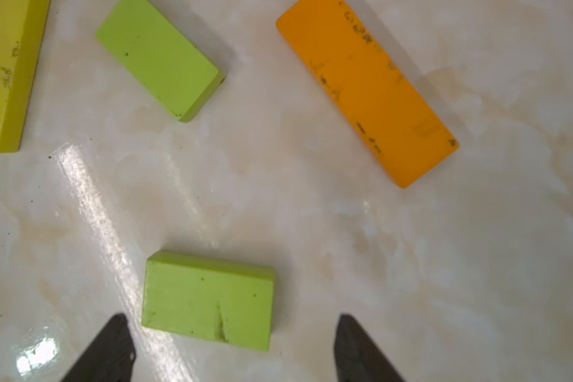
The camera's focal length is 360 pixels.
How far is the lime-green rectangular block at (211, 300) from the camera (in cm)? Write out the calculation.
Real size ≈ 6.0 cm
Opposite edges: (144, 289), (272, 310)
Size in the image = √((272 − 144)² + (310 − 289)²) = 130 px
Depth = focal length × real size / size in the image = 360 × 6.0 / 130 = 16.6 cm
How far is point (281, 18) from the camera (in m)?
0.159
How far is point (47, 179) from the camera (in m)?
0.193
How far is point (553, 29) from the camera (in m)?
0.152
